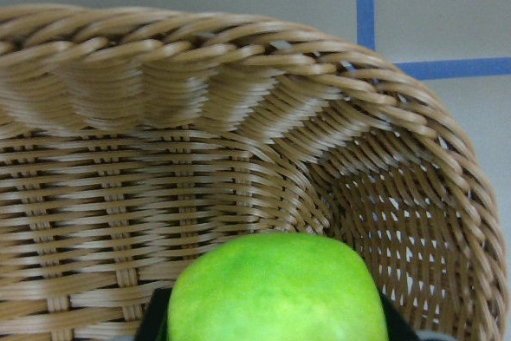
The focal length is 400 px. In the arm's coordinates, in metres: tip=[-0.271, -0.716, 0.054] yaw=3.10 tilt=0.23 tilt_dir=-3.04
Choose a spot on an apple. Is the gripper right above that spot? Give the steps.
Apple: pixel (269, 300)
Spot straight below the gripper: (243, 273)
Gap right in the picture ≈ -0.010 m (measured in the arm's xy plane; from this camera angle, the point appears right of the landing spot)
Gap up in the picture ≈ 0.019 m (measured in the arm's xy plane; from this camera angle, the point appears below the landing spot)
Picture right, in the arm's axes = (cos(yaw), sin(yaw)) = (cos(3.10), sin(3.10)) = (-0.999, 0.042)
Picture up, in the arm's axes = (-sin(yaw), cos(yaw)) = (-0.042, -0.999)
Move = gap right × picture right + gap up × picture up = -0.010 × (-0.999, 0.042) + 0.019 × (-0.042, -0.999) = (0.009, -0.019) m
Goal = tip + move = (-0.271, -0.716) + (0.009, -0.019) = (-0.262, -0.735) m
Length of the move = √(0.009² + (-0.019)²) = 0.021 m
Lined up (within 0.02 m)? 0.021 ≥ 0.02, so no
